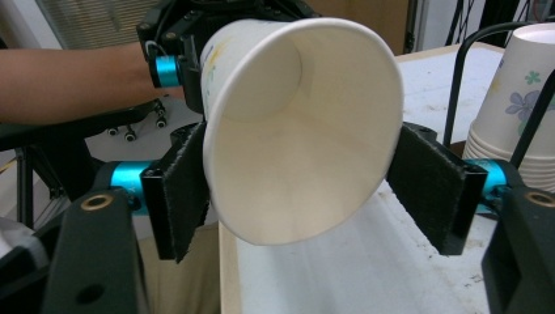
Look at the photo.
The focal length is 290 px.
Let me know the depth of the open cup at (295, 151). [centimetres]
12.7 centimetres.
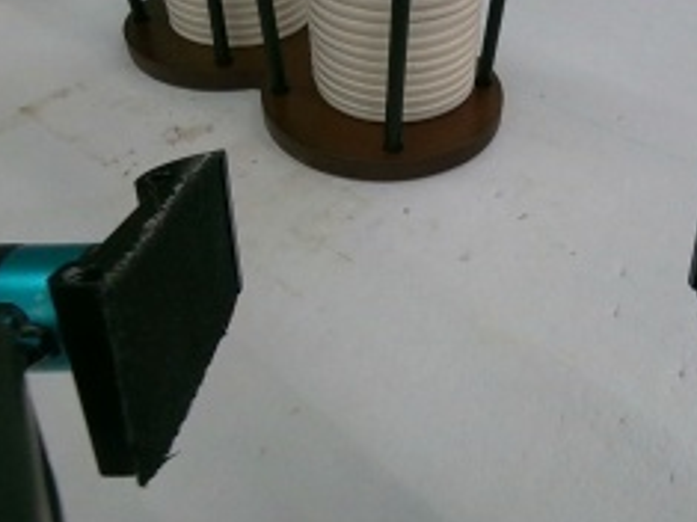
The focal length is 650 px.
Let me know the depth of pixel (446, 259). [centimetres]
22.7 centimetres.
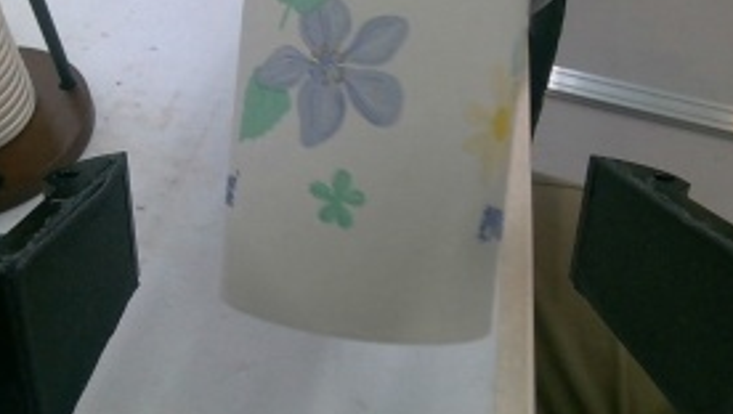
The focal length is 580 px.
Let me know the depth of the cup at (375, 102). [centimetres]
10.1 centimetres.
